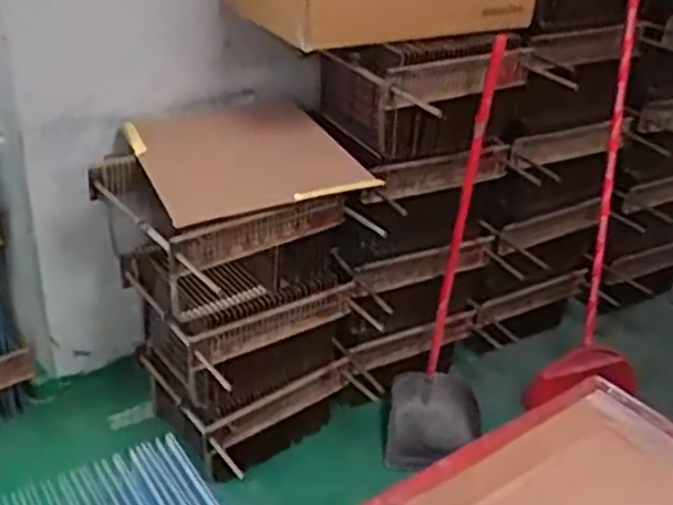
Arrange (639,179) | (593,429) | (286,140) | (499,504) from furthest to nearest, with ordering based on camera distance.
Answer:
(639,179) → (286,140) → (593,429) → (499,504)

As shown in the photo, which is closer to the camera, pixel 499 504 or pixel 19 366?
pixel 499 504

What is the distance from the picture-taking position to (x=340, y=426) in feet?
6.338

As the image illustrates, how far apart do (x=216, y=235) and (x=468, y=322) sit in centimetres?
84.2

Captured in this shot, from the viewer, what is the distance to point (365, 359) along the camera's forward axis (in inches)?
77.68

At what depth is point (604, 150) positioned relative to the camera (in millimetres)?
1893

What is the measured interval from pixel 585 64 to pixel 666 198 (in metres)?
0.673

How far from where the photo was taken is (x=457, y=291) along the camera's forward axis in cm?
201.4

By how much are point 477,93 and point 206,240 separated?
625 mm

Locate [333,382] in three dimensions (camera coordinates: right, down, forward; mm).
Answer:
(-7, 321, 1913)

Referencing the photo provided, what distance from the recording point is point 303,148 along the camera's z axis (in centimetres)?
181.2

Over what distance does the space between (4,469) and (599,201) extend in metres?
1.662

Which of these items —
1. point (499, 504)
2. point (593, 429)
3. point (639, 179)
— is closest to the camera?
point (499, 504)

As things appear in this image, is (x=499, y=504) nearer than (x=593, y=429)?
Yes

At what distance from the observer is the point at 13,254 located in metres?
1.847

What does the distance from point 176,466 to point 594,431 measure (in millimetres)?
746

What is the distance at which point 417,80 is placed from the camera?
5.235 ft

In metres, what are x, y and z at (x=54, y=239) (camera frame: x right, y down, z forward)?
(-0.695, -0.031, 1.906)

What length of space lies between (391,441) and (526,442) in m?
0.735

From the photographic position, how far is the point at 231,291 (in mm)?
1656

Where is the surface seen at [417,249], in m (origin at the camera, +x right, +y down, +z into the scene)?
(0.197, -0.007, 1.880)

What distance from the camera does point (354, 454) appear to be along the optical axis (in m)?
1.929

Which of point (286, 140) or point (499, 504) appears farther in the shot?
point (286, 140)
